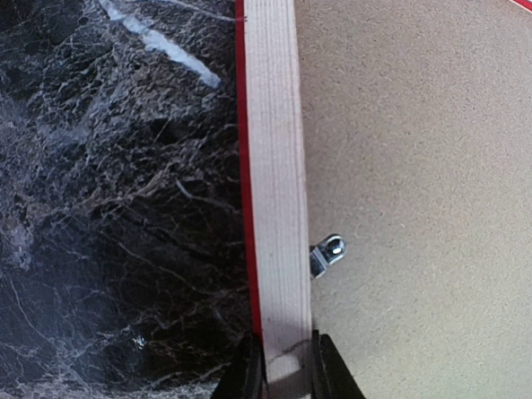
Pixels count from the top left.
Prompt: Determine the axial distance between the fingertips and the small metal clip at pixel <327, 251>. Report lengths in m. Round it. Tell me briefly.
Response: Roughly 0.02m.

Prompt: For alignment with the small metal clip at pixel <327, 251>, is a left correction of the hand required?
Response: Nope.

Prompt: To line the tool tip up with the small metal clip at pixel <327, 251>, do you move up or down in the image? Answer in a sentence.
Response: The answer is up.

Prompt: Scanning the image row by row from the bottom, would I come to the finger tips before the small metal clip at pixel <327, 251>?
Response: Yep.

